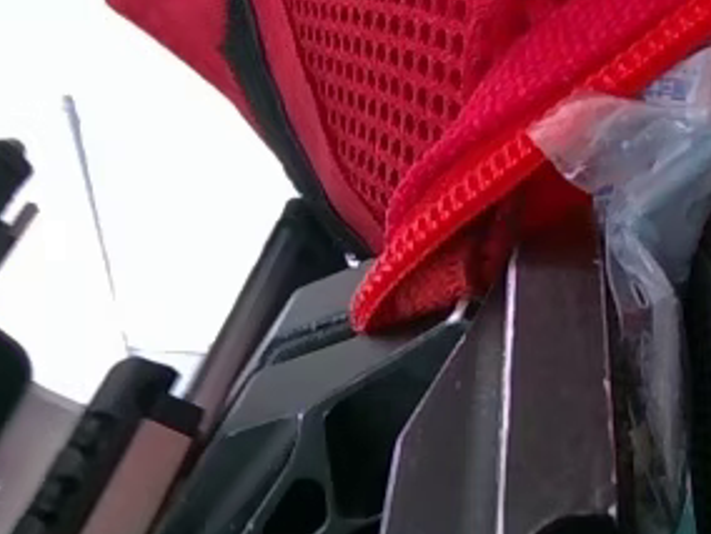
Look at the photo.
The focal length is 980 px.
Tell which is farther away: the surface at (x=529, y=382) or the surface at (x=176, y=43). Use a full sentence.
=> Checking the surface at (x=529, y=382) against the surface at (x=176, y=43), the farther from the camera turns out to be the surface at (x=176, y=43).
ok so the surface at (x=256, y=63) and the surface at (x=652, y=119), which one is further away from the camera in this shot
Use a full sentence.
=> Between the surface at (x=256, y=63) and the surface at (x=652, y=119), the object deeper in the scene is the surface at (x=256, y=63).
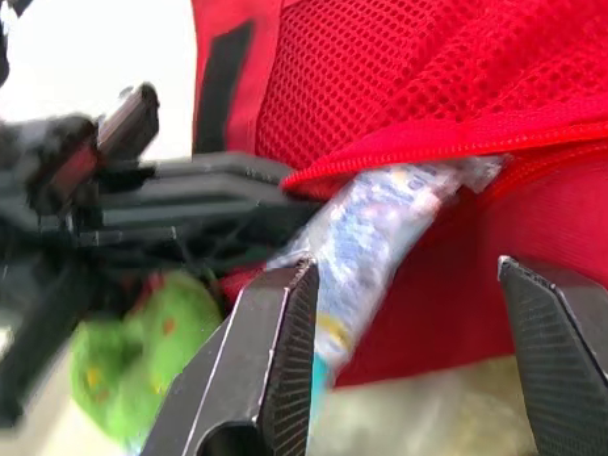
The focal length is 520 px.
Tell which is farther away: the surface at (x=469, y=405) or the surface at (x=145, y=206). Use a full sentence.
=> Checking the surface at (x=469, y=405) against the surface at (x=145, y=206), the farther from the camera turns out to be the surface at (x=145, y=206).
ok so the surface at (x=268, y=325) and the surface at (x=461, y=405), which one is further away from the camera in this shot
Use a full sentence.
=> Between the surface at (x=268, y=325) and the surface at (x=461, y=405), the object deeper in the scene is the surface at (x=461, y=405).
